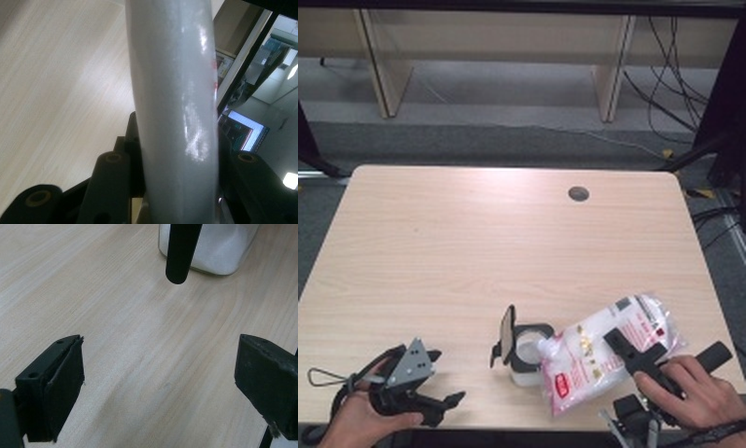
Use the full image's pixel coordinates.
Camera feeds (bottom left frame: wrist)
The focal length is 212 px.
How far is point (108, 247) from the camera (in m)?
0.198
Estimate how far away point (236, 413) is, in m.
0.123
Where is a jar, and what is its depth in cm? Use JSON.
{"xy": [223, 243], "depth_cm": 18.7}
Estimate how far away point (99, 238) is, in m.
0.206
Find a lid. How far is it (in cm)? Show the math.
Pixel: (183, 246)
Endpoints: (169, 243), (193, 250)
Span in the image = sqrt((193 - 169)^2 + (250 - 243)^2) = 25 px
True span: about 1.6 cm
Distance from the camera = focal length * true span / span in the image = 212 * 1.6 / 25 = 13.6 cm
